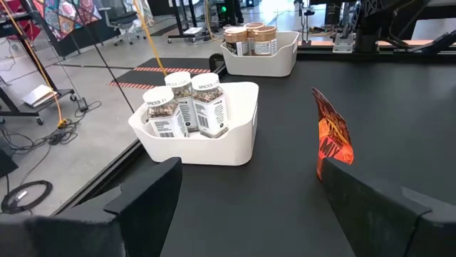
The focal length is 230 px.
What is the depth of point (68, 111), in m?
2.583
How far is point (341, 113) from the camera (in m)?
0.440
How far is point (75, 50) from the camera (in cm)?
446.5
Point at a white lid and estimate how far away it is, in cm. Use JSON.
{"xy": [159, 96], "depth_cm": 35.2}
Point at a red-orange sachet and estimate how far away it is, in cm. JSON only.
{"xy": [335, 147], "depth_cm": 28.6}
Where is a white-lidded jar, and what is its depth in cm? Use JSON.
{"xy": [165, 116], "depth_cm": 35.6}
